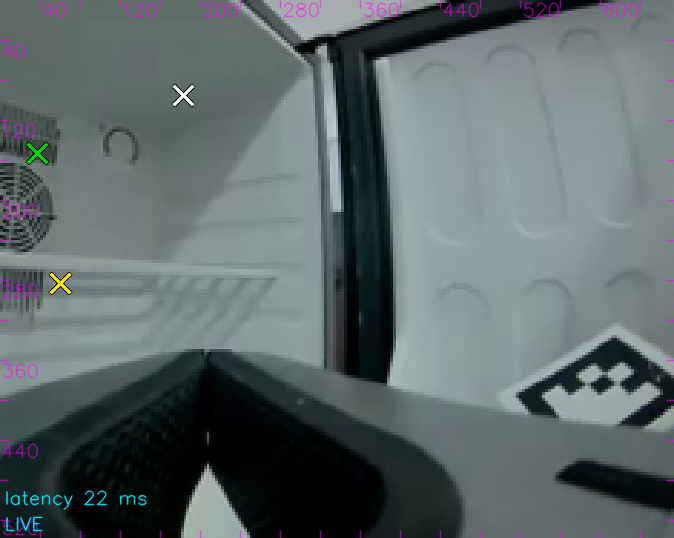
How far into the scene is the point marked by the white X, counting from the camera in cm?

34.8

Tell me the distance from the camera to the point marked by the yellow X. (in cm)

32.0

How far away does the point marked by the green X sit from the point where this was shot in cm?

27.9

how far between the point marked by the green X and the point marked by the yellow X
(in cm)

13.0

